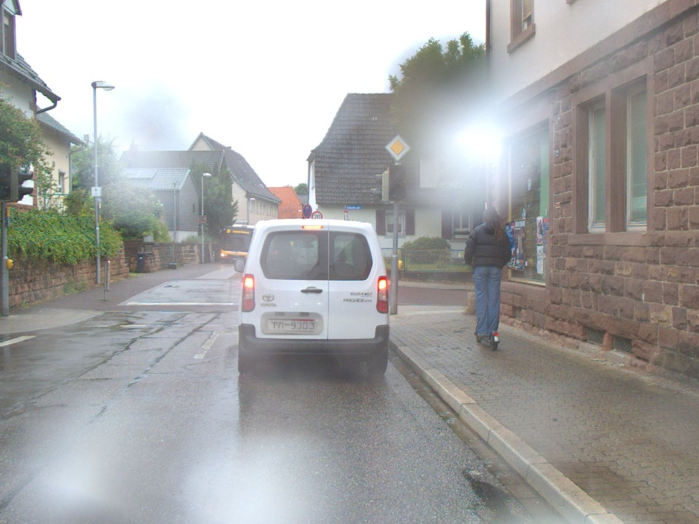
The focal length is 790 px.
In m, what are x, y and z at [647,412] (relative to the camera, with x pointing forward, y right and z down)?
(6.61, 2.51, 1.21)

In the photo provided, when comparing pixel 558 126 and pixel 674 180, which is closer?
pixel 674 180

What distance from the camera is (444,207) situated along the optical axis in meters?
41.4

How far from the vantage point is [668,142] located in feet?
26.2

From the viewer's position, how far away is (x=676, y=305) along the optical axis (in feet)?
25.7

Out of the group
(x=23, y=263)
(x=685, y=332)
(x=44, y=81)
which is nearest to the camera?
(x=685, y=332)

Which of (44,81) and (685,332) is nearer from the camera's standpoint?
(685,332)

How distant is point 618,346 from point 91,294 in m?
16.4

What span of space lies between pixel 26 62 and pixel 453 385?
22763mm

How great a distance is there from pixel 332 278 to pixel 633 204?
3687 millimetres

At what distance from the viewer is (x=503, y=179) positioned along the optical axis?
14121 millimetres

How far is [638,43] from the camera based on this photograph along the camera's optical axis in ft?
28.3

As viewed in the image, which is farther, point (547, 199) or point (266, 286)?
point (547, 199)

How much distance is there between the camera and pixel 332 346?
8.74 m

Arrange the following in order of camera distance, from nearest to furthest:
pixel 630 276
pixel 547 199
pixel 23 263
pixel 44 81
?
pixel 630 276, pixel 547 199, pixel 23 263, pixel 44 81

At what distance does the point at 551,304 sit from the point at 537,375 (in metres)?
3.09

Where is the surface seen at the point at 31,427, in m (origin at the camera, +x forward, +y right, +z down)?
(6.61, -2.65, 1.32)

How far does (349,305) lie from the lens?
28.9 ft

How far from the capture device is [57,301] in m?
20.3

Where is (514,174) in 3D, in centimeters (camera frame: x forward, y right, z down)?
(1409, 297, -151)

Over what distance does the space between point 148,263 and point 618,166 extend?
3094cm

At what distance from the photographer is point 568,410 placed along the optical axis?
6.93 m

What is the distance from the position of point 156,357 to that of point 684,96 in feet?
23.7
